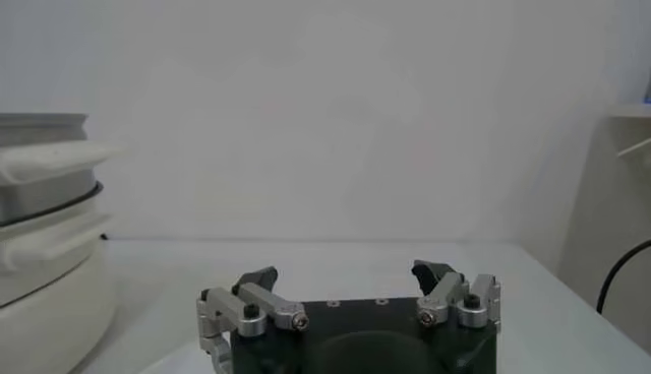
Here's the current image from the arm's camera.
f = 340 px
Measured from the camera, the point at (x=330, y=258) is 0.515 m away.
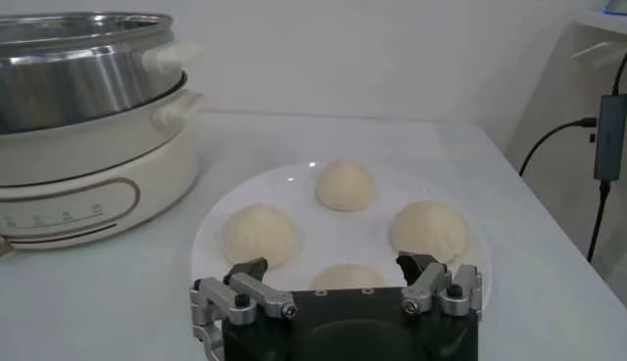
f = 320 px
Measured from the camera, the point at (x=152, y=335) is 0.280 m away.
